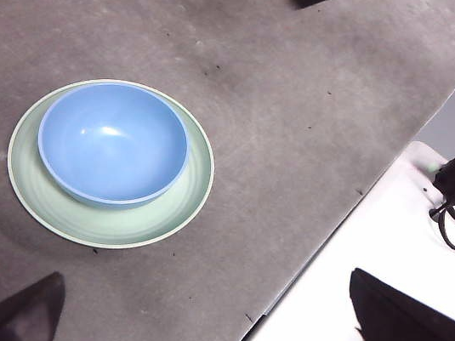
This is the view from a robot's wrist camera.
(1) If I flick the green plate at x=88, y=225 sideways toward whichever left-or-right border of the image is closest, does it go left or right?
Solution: Left.
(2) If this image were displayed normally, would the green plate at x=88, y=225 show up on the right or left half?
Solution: Left.
